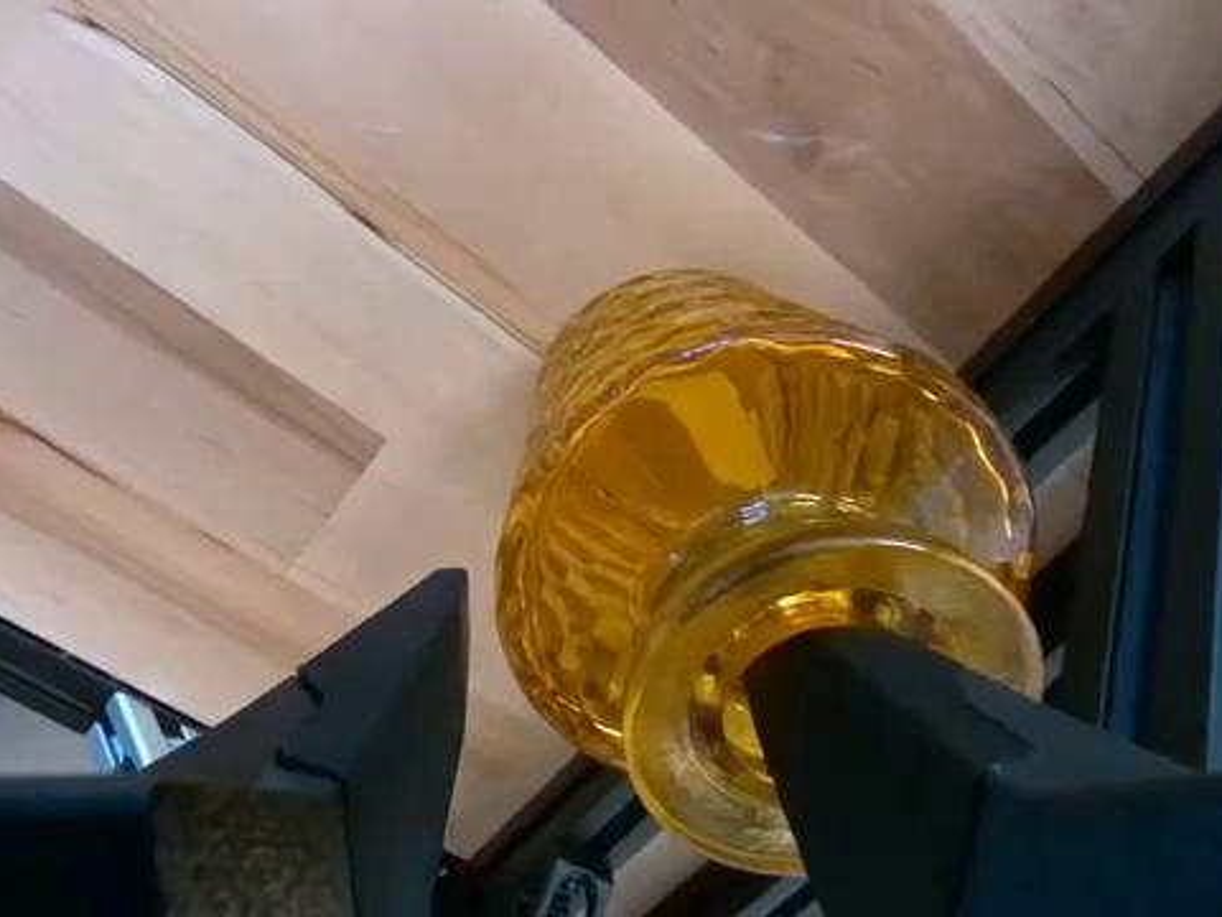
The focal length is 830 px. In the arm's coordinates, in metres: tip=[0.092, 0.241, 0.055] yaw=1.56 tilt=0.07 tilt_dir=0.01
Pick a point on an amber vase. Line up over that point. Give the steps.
Amber vase: pixel (729, 485)
Where the gripper would land: (620, 598)
Error right in the image ~ 0.011 m
Error up in the image ~ 0.019 m
Image right, in the arm's axes = (cos(yaw), sin(yaw)) = (cos(1.56), sin(1.56)) = (0.011, 1.000)
Image up, in the arm's axes = (-sin(yaw), cos(yaw)) = (-1.000, 0.011)
Move = error right * image right + error up * image up = 0.011 * (0.011, 1.000) + 0.019 * (-1.000, 0.011) = (-0.019, 0.011) m
Goal = tip + move = (0.092, 0.241) + (-0.019, 0.011) = (0.073, 0.252) m
Distance to move = sqrt((-0.019)**2 + 0.011**2) = 0.022 m
Already lined up (within 0.02 m)? 0.022 >= 0.02, so no
